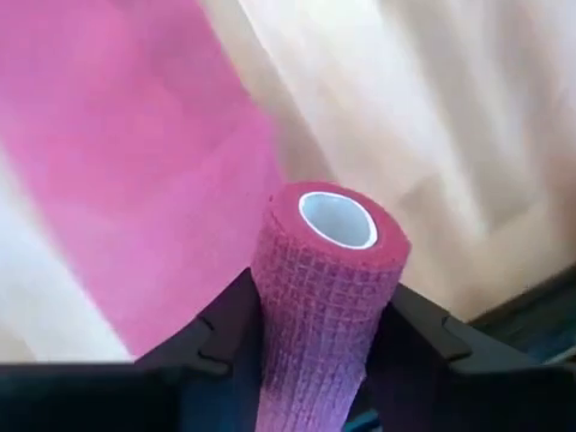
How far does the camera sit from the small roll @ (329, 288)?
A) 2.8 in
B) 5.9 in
A
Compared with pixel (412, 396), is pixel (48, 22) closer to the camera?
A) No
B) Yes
A
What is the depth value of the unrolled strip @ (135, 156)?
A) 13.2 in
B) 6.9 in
B
